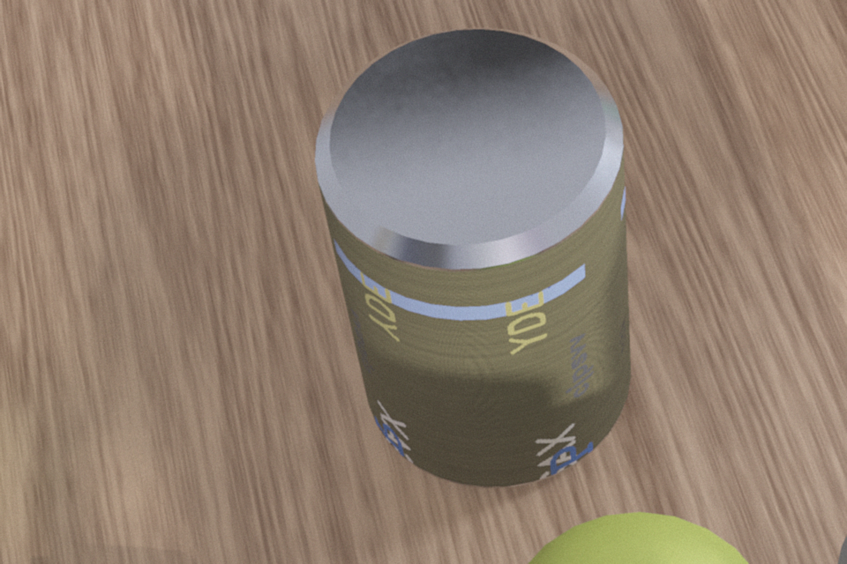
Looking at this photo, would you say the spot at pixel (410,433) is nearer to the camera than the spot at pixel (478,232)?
No.

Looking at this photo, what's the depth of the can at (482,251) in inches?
18.9

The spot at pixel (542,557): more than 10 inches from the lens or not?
Yes.

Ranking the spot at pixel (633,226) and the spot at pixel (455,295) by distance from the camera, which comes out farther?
spot at pixel (633,226)

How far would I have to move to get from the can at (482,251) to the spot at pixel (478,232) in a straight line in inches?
0.2

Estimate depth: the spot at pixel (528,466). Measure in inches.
21.9

